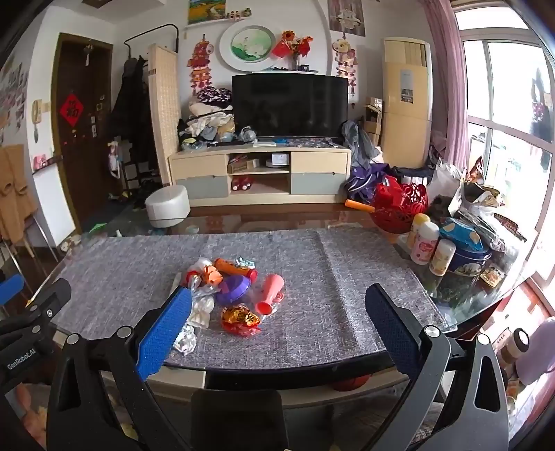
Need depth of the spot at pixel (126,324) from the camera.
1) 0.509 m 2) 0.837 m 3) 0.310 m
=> 3) 0.310 m
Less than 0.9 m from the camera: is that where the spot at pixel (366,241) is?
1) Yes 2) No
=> 1) Yes
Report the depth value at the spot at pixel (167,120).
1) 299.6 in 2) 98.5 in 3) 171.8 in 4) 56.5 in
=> 4) 56.5 in
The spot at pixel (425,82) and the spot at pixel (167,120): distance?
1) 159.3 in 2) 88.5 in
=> 2) 88.5 in
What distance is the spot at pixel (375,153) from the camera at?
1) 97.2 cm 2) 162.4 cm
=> 2) 162.4 cm
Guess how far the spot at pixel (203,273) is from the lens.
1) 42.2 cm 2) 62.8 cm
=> 1) 42.2 cm
